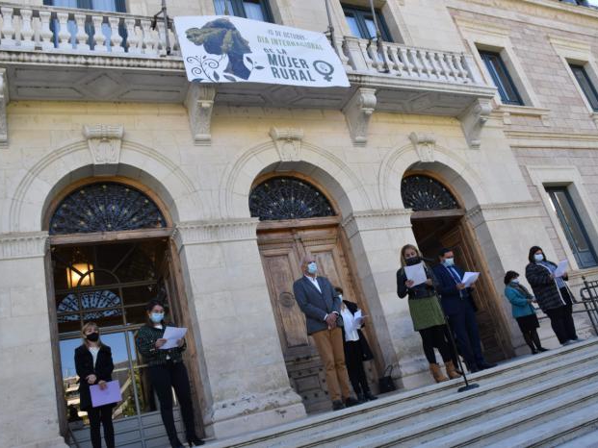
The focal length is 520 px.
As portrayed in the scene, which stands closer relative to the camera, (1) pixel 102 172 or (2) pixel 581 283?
(1) pixel 102 172

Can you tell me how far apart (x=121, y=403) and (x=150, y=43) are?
5.57 meters

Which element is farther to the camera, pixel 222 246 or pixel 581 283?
pixel 581 283

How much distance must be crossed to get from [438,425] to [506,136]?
8431 mm

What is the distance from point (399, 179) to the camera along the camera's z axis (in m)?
9.64

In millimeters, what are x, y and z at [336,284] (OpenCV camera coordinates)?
(647, 1035, 8981)

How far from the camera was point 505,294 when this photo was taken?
9.18 metres

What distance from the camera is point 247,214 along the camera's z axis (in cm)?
815

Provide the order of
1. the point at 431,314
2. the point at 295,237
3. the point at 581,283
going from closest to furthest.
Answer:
the point at 431,314, the point at 295,237, the point at 581,283

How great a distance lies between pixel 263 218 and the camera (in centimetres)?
885

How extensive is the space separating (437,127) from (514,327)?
416cm

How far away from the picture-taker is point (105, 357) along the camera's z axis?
582 centimetres

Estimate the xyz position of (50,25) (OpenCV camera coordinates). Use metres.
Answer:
(-3.73, -2.99, 7.93)

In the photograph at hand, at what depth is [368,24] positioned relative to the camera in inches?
471

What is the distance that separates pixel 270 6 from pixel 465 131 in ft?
15.7

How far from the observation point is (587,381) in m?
5.99

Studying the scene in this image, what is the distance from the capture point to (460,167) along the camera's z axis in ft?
33.9

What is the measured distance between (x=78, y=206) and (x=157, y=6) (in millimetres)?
3861

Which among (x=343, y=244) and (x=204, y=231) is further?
(x=343, y=244)

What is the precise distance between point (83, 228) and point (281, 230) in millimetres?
3113

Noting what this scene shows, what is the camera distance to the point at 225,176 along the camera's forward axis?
8.24 meters

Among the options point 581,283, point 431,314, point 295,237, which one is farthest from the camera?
point 581,283

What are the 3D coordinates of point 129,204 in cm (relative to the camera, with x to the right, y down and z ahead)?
(-258, -30, 802)
